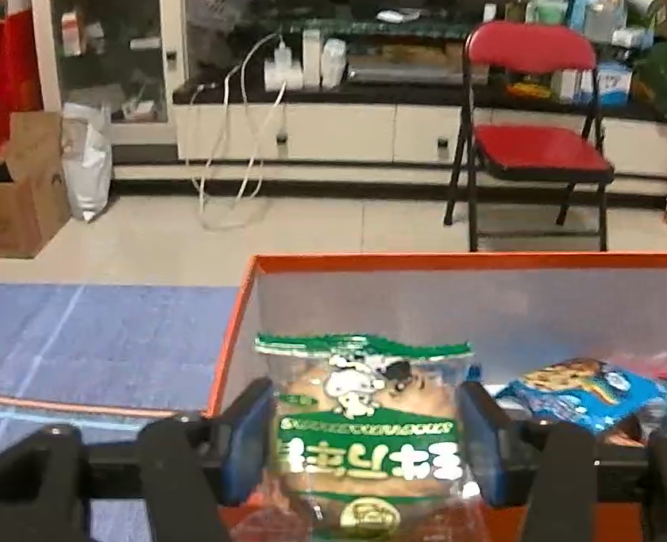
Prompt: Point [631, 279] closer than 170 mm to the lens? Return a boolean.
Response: False

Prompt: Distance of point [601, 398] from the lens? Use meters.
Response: 0.278 m.

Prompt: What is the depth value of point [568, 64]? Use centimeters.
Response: 118.9 cm.

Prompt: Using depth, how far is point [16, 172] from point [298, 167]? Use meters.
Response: 0.715 m.

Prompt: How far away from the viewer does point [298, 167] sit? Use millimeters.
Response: 1505 mm.

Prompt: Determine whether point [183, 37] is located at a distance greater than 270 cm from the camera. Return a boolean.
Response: False

